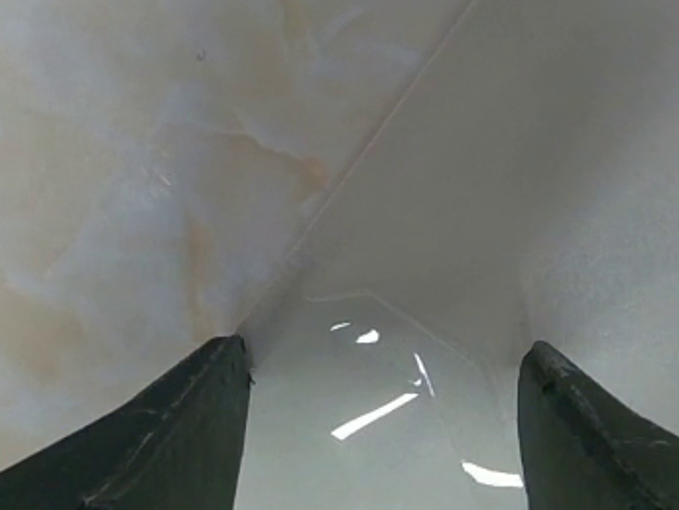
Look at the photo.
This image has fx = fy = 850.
> Estimate the distance from the camera to the point at (x=215, y=430).
around 4.8in
> Estimate the distance from the camera to the point at (x=369, y=160).
around 5.6in
> Estimate the distance from the camera to the point at (x=634, y=382).
around 6.1in
> Estimate the distance from the camera to the point at (x=461, y=408).
around 6.2in
> Estimate the distance from the camera to the point at (x=668, y=503).
around 3.1in
